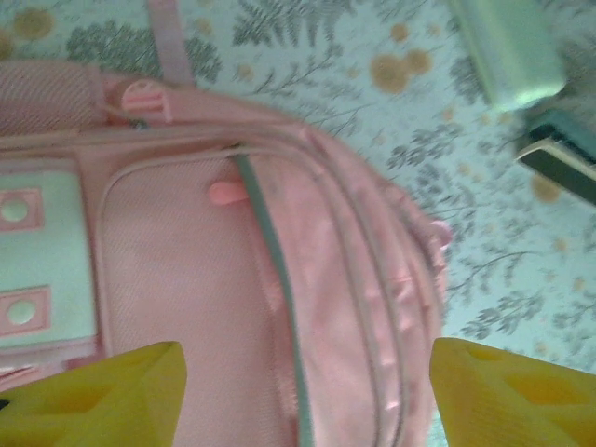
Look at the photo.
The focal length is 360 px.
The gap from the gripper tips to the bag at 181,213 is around 15 cm.
